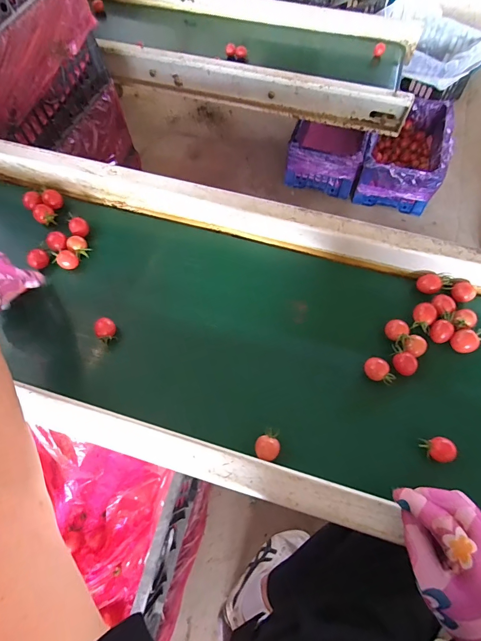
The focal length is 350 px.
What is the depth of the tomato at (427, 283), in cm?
48.7
